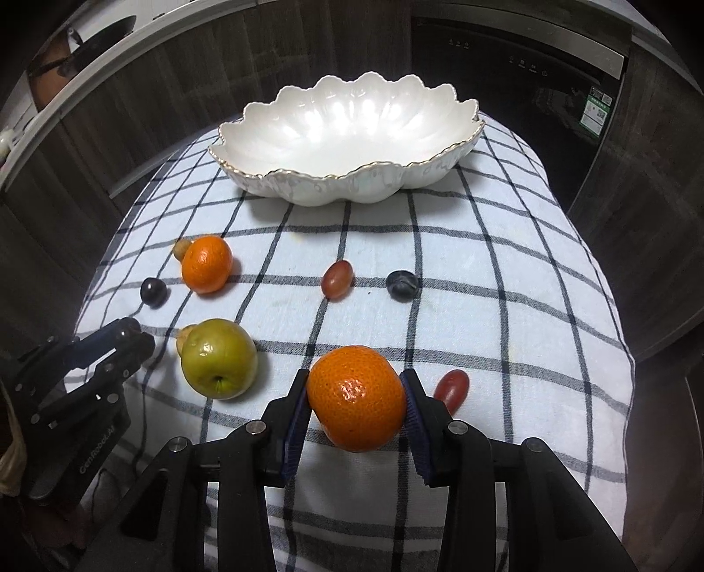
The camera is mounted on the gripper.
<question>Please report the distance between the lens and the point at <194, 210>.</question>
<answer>About 26.4 cm from the camera.</answer>
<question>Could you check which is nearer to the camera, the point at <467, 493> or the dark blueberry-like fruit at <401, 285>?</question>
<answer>The closer one is the point at <467, 493>.</answer>
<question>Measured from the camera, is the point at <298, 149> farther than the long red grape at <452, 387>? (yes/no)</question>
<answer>yes</answer>
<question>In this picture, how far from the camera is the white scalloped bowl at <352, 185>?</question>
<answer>About 17.6 cm from the camera.</answer>
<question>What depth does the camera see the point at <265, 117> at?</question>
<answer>About 28.5 cm.</answer>
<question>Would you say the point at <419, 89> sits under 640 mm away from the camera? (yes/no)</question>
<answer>yes</answer>
